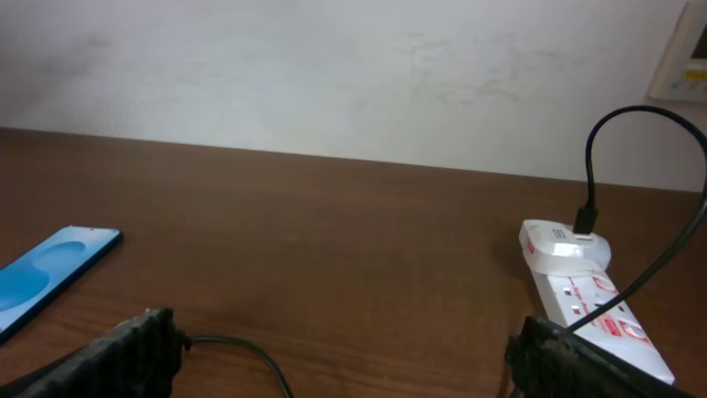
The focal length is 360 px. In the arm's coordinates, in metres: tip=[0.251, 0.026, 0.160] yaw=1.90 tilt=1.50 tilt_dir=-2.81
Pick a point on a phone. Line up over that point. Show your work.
Phone: pixel (40, 274)
Where the gripper would land: below the picture
Error right in the picture ≈ -0.298 m
Error up in the picture ≈ 0.195 m
Picture right, in the arm's axes = (cos(yaw), sin(yaw)) = (cos(1.90), sin(1.90)) = (-0.323, 0.946)
Picture up, in the arm's axes = (-sin(yaw), cos(yaw)) = (-0.946, -0.323)
Move = error right * picture right + error up * picture up = -0.298 * (-0.323, 0.946) + 0.195 * (-0.946, -0.323) = (-0.088, -0.345) m
New position = tip + move = (0.251, 0.026) + (-0.088, -0.345) = (0.163, -0.319) m
Distance to move = sqrt((-0.088)^2 + (-0.345)^2) = 0.356 m
Already lined up (within 0.02 m)? 0.356 >= 0.02, so no
